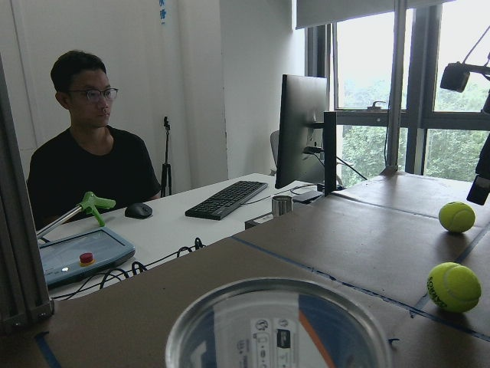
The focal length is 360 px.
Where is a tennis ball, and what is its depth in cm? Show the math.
Position in the image: (453, 285)
Opposite edges: (445, 310), (461, 265)
Apparent size = sqrt((461 - 445)^2 + (310 - 265)^2) = 48 px
Real size: about 6.5 cm
Depth = focal length * real size / apparent size = 360 * 6.5 / 48 = 48.8 cm
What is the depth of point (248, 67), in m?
2.417
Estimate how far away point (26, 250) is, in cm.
48.1
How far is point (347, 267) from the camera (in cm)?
63.9
